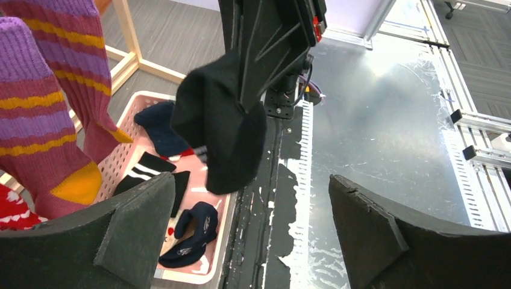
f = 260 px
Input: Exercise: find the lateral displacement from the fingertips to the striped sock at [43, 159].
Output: 18.3 centimeters to the left
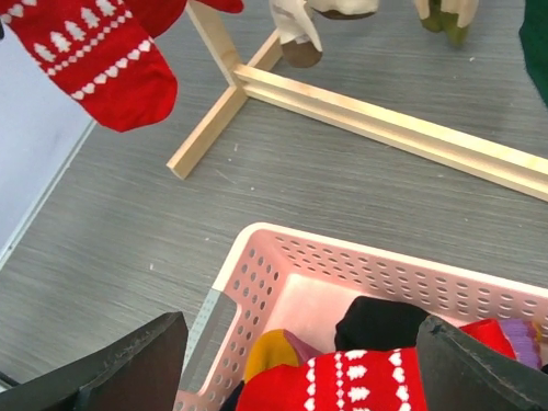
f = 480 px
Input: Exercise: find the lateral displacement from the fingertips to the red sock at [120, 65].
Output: 13.7 centimeters to the left
